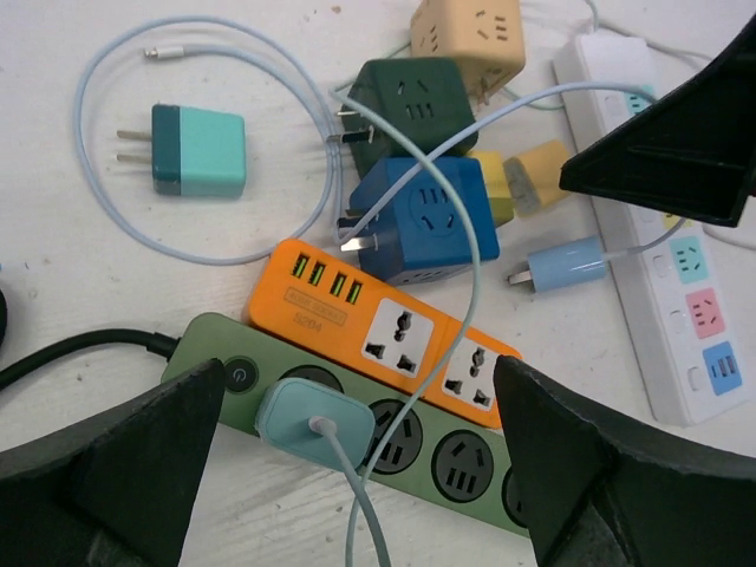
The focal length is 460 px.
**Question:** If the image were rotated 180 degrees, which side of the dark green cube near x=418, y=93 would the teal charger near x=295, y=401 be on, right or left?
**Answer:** Right

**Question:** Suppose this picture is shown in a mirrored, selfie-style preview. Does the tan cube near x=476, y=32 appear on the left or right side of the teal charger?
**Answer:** Left

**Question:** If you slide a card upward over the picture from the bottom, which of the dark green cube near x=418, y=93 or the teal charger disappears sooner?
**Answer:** The teal charger

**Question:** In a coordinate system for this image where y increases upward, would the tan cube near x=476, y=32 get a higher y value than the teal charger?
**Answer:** Yes

